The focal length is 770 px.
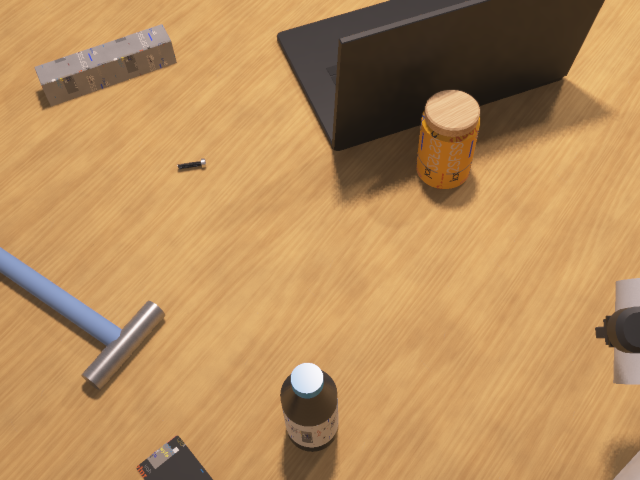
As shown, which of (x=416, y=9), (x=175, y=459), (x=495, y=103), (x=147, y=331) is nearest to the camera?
(x=175, y=459)

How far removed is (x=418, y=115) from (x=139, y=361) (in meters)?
0.475

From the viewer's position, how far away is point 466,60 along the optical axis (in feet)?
3.112

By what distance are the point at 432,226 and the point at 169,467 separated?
1.379ft

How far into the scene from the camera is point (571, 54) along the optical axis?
1.033 meters

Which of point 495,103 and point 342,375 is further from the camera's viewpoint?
point 495,103

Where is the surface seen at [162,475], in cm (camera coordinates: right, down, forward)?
(-16.4, 24.5, 80.4)

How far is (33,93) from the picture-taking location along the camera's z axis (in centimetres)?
110.7

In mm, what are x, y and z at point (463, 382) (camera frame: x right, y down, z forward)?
(158, 157, 850)

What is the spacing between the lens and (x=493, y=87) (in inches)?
40.67

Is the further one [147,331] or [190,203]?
[190,203]

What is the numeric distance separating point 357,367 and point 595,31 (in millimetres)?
640

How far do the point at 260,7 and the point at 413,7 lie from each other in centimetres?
23.4

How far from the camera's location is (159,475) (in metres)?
0.804

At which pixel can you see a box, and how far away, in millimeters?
(106, 65), 1078 millimeters

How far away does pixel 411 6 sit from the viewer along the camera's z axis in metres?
1.163

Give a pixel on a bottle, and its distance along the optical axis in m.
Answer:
(310,407), 0.729 m

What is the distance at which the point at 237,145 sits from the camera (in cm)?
104.3

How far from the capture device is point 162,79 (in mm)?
1114
